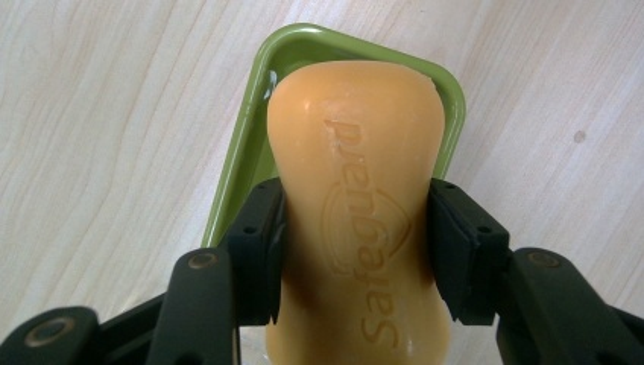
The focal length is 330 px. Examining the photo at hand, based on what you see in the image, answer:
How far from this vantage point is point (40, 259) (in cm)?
17.9

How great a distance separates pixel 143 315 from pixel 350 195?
0.156ft

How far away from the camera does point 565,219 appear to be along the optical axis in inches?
6.99

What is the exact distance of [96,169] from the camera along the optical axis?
17.5 cm

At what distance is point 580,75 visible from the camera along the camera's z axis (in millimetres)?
172

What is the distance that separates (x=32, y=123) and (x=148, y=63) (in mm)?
70

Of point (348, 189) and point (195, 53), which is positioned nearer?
point (348, 189)

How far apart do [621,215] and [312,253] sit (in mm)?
192

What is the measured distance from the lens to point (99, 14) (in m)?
0.169

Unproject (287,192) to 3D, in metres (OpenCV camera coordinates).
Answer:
(-0.009, 0.002, 0.083)

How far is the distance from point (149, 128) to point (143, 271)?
3.06 inches

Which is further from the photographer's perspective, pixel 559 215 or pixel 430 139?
pixel 559 215

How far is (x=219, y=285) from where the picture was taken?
0.200 feet

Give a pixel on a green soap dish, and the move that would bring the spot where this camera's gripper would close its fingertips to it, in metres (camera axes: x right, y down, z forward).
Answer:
(251, 143), offset (-0.041, -0.025, 0.032)

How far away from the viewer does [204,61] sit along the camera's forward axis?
0.561 ft

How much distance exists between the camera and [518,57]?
17.1 centimetres

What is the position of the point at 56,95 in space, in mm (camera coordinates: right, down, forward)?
(-139, -46, 172)
